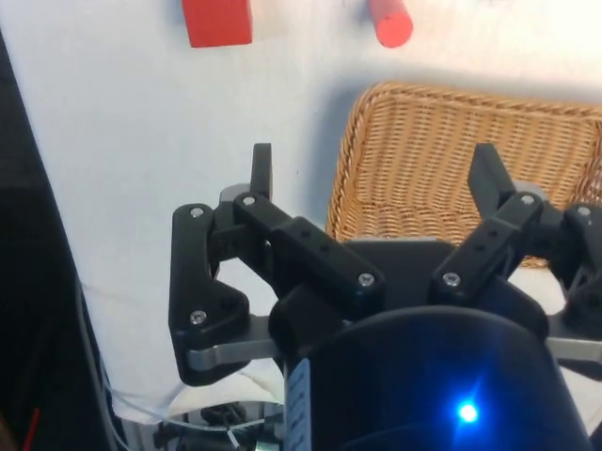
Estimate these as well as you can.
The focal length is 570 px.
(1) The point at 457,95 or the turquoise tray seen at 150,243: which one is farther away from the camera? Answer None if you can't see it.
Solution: None
